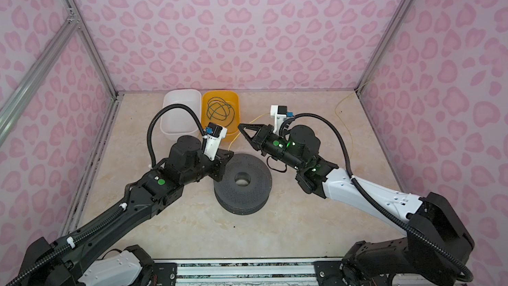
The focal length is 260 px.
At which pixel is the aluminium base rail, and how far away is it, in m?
(230, 283), 0.741 m
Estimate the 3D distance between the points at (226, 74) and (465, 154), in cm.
87.4
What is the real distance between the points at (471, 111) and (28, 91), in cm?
122.9
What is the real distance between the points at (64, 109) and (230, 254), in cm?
74.9
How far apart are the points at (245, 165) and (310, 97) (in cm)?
51.4
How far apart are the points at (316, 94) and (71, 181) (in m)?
1.095
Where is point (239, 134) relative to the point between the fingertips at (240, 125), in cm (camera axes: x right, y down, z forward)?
-0.2, 2.6, -1.4
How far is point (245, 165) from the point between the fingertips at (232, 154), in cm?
17.3
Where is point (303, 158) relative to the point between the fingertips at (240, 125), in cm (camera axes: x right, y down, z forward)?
14.0, 7.1, -14.5
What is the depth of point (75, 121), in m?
0.988
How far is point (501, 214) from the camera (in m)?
0.646
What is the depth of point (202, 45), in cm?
107.9
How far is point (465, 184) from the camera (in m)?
0.744
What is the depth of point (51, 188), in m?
0.843
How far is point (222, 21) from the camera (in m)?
1.001
